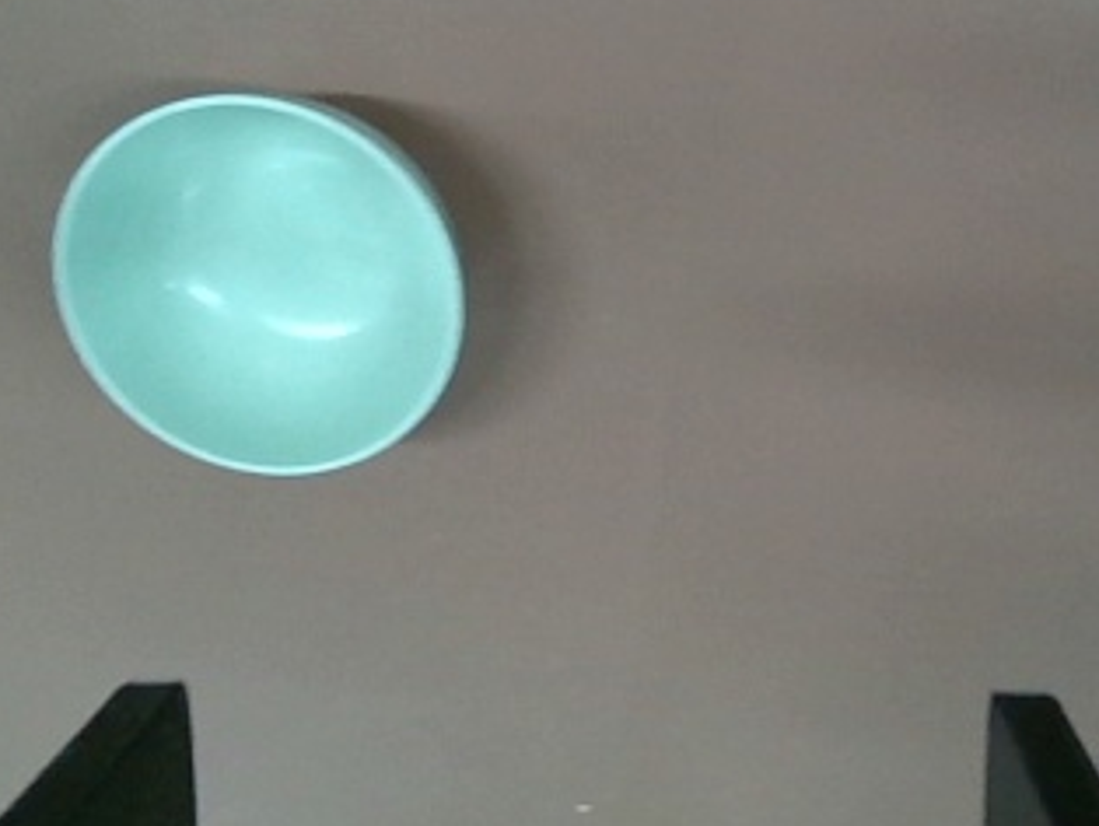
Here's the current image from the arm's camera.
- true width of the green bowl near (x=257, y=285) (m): 0.132
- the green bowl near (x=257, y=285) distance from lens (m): 0.495
